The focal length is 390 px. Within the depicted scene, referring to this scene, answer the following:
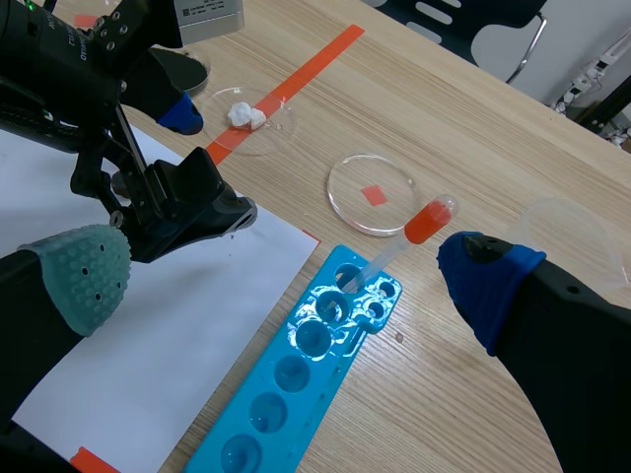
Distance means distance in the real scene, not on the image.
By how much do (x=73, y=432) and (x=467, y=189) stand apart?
39.1 cm

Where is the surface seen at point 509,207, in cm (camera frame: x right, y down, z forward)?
(20.1, -2.9, 41.2)

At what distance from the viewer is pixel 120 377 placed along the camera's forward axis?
24.5cm

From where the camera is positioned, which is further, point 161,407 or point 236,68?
point 236,68

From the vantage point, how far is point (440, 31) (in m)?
1.10

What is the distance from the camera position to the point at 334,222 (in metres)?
0.35

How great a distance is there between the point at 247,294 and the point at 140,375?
89 mm

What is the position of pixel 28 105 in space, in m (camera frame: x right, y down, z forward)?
(-0.140, -0.061, 0.181)

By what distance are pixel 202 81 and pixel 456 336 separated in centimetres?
34.2

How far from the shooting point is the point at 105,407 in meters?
0.23

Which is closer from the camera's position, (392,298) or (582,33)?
(392,298)

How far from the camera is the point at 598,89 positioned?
1.65 meters

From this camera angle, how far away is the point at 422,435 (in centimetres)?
27.3

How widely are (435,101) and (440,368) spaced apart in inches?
12.74

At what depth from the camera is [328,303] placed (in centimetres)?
23.2

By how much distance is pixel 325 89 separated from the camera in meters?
0.43

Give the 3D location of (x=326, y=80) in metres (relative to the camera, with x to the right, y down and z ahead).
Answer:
(0.006, -0.177, 0.442)

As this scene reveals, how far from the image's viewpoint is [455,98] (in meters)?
0.49

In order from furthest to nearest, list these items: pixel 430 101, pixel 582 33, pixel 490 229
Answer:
pixel 582 33 → pixel 430 101 → pixel 490 229

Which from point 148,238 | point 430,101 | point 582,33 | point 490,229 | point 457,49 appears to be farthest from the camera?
point 582,33

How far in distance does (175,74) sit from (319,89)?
15.2 cm

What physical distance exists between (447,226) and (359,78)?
211 mm

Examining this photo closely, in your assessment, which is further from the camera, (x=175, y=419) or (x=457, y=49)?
(x=457, y=49)
